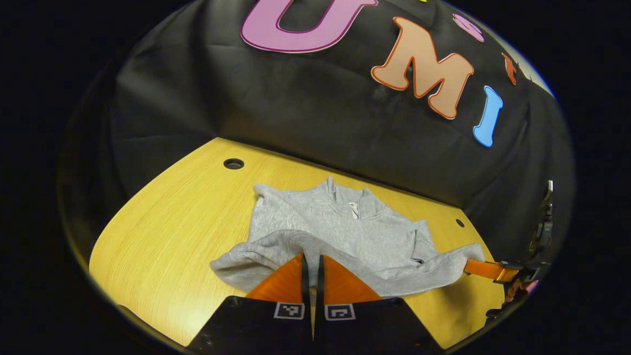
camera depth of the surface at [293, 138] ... 455mm.
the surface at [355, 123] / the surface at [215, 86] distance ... 399mm.
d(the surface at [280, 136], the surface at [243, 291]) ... 412mm.
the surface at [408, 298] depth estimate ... 187mm.
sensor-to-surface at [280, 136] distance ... 455mm.
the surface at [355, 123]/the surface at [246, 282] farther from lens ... The surface at [355, 123].
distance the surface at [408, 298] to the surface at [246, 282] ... 249mm.
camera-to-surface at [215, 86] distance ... 355mm.
